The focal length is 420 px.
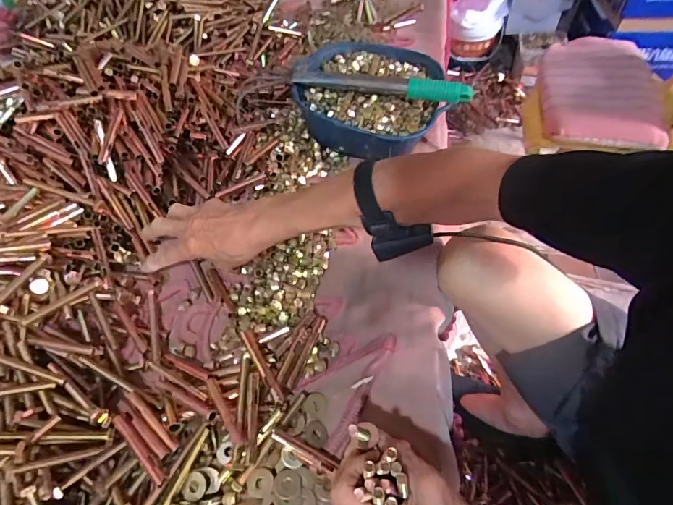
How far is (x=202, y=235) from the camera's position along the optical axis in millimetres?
490

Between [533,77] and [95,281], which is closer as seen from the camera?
[95,281]

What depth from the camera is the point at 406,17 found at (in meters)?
0.941

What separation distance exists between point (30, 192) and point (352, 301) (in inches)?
17.17

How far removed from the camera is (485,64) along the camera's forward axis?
1.562m

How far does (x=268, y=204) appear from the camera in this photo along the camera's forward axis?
1.561ft

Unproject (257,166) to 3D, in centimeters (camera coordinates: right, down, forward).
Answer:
(-11.8, -13.0, 63.4)

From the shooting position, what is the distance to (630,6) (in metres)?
1.280

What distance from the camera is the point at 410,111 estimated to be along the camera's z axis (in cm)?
61.3

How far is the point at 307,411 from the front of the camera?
44.4 cm

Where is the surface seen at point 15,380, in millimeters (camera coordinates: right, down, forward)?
(-321, 128, 423)

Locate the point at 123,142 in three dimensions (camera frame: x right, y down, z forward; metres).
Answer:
(-0.301, -0.155, 0.596)

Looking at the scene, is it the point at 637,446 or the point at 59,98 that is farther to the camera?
the point at 59,98

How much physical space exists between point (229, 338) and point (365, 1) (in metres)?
0.857

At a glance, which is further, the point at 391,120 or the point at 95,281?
the point at 391,120

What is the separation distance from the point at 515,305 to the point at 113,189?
0.536 metres

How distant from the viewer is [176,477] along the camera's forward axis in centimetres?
40.3

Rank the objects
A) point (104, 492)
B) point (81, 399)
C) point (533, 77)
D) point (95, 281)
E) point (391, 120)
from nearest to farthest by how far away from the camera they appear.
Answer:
1. point (104, 492)
2. point (81, 399)
3. point (95, 281)
4. point (391, 120)
5. point (533, 77)

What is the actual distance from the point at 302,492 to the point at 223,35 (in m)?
0.824

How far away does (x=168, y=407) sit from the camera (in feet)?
1.414

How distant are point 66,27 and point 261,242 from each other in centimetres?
75.2

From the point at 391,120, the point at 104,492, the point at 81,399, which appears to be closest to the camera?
the point at 104,492

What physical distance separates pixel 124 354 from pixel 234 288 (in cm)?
14.7
